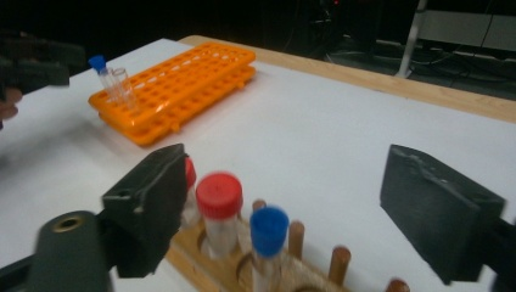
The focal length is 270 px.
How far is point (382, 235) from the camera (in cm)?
23.2
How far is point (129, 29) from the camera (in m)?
1.24
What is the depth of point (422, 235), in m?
0.07
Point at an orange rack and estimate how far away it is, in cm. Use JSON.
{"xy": [181, 85], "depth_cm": 37.7}
